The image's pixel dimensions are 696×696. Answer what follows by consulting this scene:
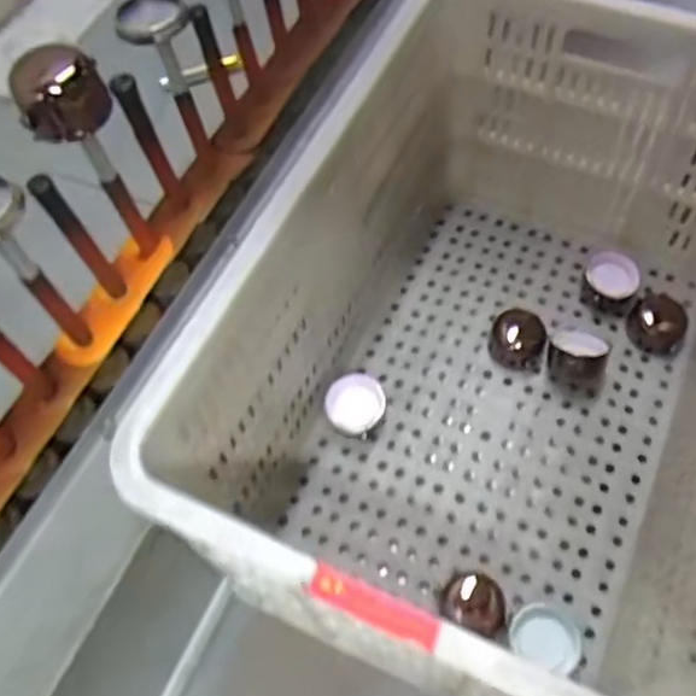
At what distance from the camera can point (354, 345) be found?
78.9 cm

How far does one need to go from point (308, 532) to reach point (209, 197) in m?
0.323

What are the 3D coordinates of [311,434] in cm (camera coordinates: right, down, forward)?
(-3.5, 8.6, 74.6)

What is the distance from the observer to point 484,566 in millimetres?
668

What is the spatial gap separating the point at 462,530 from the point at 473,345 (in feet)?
0.631

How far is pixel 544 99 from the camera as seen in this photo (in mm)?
702

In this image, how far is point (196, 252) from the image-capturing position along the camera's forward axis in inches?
27.47

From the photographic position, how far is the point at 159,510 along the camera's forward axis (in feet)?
1.376

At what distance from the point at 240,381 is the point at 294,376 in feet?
0.376

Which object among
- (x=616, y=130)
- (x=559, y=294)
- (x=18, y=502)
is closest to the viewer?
(x=18, y=502)

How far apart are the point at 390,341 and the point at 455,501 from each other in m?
0.184

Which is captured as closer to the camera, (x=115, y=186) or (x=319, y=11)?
(x=115, y=186)

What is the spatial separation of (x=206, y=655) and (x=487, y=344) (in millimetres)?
396

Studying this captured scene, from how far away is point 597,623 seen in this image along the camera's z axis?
2.110ft

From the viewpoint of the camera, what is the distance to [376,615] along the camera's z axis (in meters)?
0.386

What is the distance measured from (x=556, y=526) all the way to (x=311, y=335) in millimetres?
286

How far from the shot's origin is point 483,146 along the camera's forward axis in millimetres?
839

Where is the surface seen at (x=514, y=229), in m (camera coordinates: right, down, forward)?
(0.194, -0.138, 0.853)

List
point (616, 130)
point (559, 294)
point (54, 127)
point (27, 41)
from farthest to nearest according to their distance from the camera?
point (27, 41), point (559, 294), point (616, 130), point (54, 127)

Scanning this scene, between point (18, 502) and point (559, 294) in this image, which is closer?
point (18, 502)

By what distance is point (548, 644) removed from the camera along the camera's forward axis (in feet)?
2.003

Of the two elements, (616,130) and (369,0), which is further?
(369,0)

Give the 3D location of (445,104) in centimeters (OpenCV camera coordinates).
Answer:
(10.2, -25.5, 76.5)
